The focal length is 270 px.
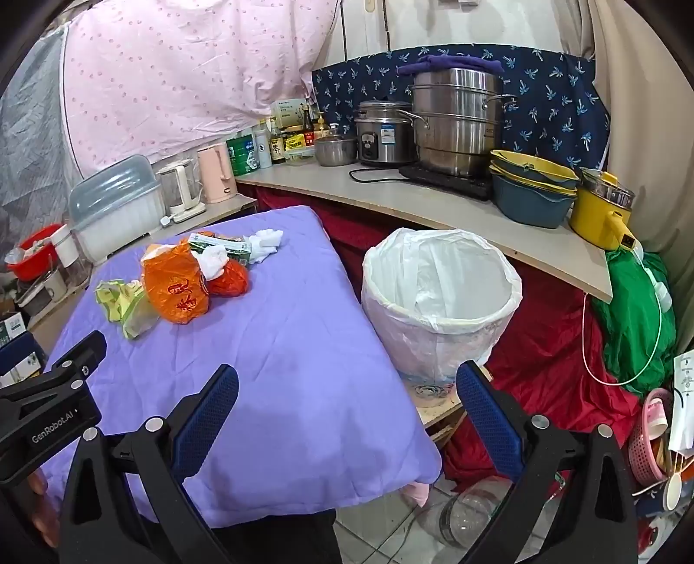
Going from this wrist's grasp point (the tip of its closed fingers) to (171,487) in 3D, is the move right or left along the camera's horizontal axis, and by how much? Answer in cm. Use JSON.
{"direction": "left", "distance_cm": 4.3}

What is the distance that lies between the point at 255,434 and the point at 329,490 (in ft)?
0.306

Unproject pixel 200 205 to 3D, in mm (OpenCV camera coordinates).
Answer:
(-574, -332, 889)

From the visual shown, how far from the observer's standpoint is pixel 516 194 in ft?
1.556

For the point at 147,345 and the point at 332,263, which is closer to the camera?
the point at 147,345

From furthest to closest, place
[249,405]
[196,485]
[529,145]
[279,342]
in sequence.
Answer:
[529,145] > [279,342] > [249,405] > [196,485]

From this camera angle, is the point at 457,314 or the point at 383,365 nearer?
the point at 383,365

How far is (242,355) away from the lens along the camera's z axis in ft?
1.044

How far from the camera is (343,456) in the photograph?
22.2 centimetres

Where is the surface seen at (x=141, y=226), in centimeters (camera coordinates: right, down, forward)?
(-75.4, -23.6, 74.2)

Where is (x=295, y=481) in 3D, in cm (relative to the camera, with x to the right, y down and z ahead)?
(-5.0, 17.6, 20.0)

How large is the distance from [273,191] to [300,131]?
0.507m

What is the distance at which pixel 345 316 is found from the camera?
372 mm

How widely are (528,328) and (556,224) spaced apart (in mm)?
265

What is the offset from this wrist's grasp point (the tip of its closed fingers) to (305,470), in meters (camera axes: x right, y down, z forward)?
(-0.042, 0.131, 0.081)

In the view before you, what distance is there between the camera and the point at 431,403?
472 mm

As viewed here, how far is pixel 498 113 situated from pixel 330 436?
0.790 meters

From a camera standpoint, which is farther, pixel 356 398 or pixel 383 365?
pixel 383 365

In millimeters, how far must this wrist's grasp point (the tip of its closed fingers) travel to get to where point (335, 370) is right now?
182

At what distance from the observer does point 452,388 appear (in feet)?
1.470

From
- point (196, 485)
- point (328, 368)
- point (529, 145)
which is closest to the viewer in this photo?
point (196, 485)

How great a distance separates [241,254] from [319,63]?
4.553 feet

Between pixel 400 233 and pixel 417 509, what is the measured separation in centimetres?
86.5

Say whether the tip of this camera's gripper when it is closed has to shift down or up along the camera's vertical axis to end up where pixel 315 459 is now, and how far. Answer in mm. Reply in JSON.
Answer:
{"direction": "down", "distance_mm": 123}

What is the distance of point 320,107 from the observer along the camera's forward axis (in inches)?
49.98

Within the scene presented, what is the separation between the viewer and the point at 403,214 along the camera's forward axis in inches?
22.22

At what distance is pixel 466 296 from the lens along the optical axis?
19.95 inches
